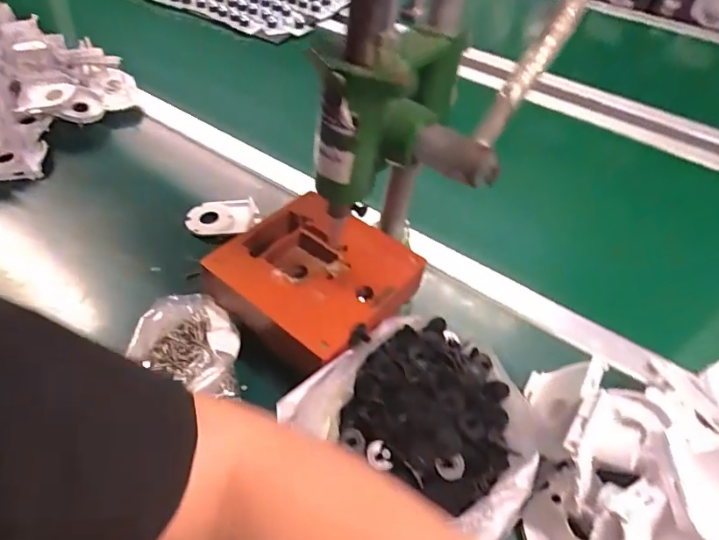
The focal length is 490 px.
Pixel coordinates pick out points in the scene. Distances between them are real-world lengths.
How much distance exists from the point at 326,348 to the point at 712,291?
717 millimetres

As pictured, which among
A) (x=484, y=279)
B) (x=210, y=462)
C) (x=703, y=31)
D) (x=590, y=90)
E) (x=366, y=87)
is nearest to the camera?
(x=210, y=462)

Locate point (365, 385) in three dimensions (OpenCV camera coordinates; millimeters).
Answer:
(3, 86, 369)

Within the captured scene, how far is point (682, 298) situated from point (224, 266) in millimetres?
762

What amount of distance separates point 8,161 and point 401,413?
0.56 m

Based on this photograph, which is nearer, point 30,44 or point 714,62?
point 30,44

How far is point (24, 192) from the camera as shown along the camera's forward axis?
0.55 m

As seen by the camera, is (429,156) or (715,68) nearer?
(429,156)

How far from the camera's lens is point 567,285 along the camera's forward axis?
86.0 centimetres

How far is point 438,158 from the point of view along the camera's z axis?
0.32 m

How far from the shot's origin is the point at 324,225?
19.26 inches

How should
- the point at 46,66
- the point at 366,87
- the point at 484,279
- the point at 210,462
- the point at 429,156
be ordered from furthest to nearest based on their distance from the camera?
the point at 46,66 → the point at 484,279 → the point at 429,156 → the point at 366,87 → the point at 210,462

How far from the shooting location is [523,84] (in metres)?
0.33

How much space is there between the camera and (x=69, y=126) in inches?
24.52

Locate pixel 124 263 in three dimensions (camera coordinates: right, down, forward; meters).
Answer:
(-0.272, -0.007, 0.543)

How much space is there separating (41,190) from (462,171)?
1.689 feet

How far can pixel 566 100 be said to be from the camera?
0.85 meters

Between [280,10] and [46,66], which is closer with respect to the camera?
[46,66]

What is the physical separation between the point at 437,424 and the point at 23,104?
0.63 metres

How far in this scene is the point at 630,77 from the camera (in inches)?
45.42

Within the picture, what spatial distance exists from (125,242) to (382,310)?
335 mm

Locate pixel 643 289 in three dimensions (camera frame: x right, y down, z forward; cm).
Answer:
(46.3, 3.2, 87.2)

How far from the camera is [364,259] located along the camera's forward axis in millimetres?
465
